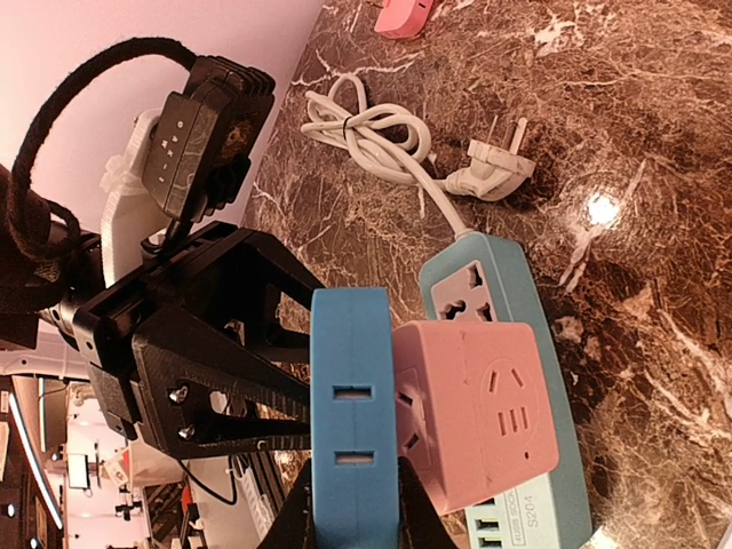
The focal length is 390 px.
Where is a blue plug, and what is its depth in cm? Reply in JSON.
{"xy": [351, 402], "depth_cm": 7.7}
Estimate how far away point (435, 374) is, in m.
0.107
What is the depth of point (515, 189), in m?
0.192
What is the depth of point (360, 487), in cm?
6.9
